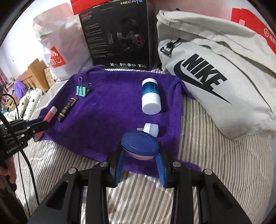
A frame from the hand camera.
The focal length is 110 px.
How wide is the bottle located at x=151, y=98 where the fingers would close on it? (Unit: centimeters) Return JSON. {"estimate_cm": 3.4}
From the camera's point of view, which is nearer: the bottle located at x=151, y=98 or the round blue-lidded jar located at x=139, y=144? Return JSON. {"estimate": "round blue-lidded jar"}
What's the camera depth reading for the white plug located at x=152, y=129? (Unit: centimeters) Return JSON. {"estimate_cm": 16.7}
